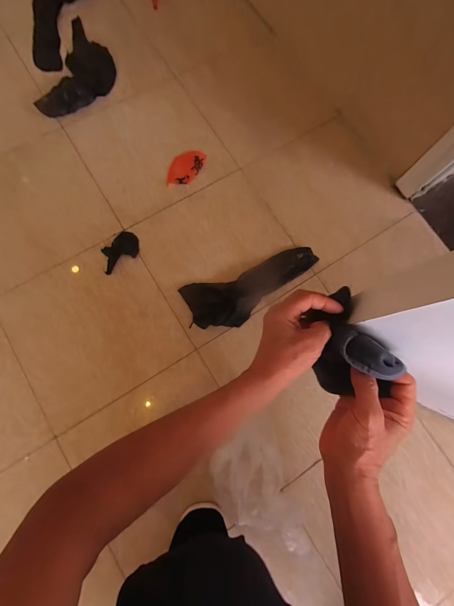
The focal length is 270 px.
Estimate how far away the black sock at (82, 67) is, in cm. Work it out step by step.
Edge pixels: (80, 19), (38, 111)
Actual size: about 21.8 cm
Apparent size = sqrt((80 - 38)^2 + (111 - 19)^2) = 101 px
Depth = focal length * actual size / apparent size = 270 * 21.8 / 101 = 58.3 cm
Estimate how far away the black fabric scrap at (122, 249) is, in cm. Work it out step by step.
Edge pixels: (104, 271), (139, 248)
Actual size: about 8.3 cm
Apparent size = sqrt((139 - 104)^2 + (271 - 248)^2) = 42 px
Depth = focal length * actual size / apparent size = 270 * 8.3 / 42 = 53.4 cm
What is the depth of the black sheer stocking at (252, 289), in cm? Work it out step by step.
Edge pixels: (187, 306), (318, 260)
Actual size: about 27.3 cm
Apparent size = sqrt((318 - 187)^2 + (306 - 260)^2) = 139 px
Depth = focal length * actual size / apparent size = 270 * 27.3 / 139 = 53.0 cm
